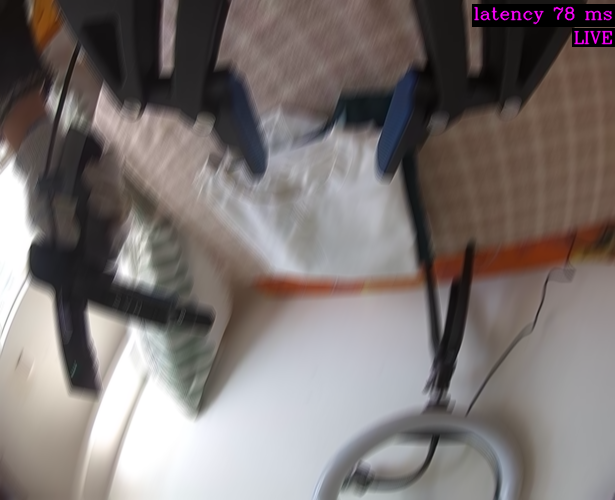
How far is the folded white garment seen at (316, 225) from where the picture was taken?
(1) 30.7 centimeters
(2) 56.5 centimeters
1
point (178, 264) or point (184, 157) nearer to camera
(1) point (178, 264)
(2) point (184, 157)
2
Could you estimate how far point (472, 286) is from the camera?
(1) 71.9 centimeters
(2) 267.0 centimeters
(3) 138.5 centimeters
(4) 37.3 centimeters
4
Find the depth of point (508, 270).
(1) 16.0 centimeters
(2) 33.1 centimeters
2
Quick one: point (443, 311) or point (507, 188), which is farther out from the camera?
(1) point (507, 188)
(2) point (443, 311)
2
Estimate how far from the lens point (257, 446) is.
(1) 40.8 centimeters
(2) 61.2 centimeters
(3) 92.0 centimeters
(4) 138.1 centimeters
1
